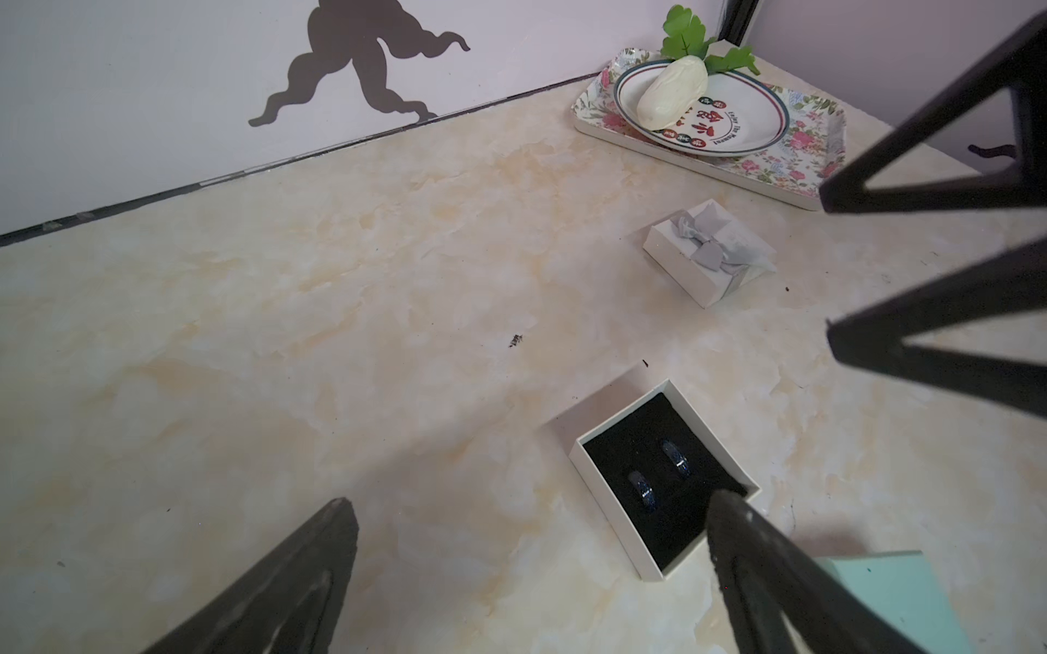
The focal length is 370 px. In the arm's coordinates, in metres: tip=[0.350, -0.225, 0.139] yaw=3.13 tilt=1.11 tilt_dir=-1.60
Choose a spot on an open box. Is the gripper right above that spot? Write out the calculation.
Open box: at (661, 480)
Where the gripper would land: (520, 564)
Offset right in the image ≈ 0.078 m
Offset up in the image ≈ 0.036 m
Image right, in the arm's axes = (cos(yaw), sin(yaw)) = (cos(3.13), sin(3.13)) = (-1.000, 0.012)
Image up, in the arm's axes = (-sin(yaw), cos(yaw)) = (-0.012, -1.000)
Move = offset right * image right + offset up * image up = 0.078 * (-1.000, 0.012) + 0.036 * (-0.012, -1.000) = (-0.078, -0.035) m
New position = tip + move = (0.350, -0.225) + (-0.078, -0.035) = (0.272, -0.260) m
Length of the move = sqrt((-0.078)^2 + (-0.035)^2) = 0.085 m
Lined up (within 0.02 m)? 0.085 >= 0.02, so no
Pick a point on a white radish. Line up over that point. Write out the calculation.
White radish: at (674, 93)
Where the gripper would land: (520, 564)
Offset right in the image ≈ 0.161 m
Offset up in the image ≈ 0.399 m
Image right, in the arm's axes = (cos(yaw), sin(yaw)) = (cos(3.13), sin(3.13)) = (-1.000, 0.012)
Image up, in the arm's axes = (-sin(yaw), cos(yaw)) = (-0.012, -1.000)
Move = offset right * image right + offset up * image up = 0.161 * (-1.000, 0.012) + 0.399 * (-0.012, -1.000) = (-0.166, -0.397) m
New position = tip + move = (0.350, -0.225) + (-0.166, -0.397) = (0.184, -0.622) m
Length of the move = sqrt((-0.166)^2 + (-0.397)^2) = 0.430 m
Lined up before the move (within 0.02 m)? 0.430 >= 0.02, so no
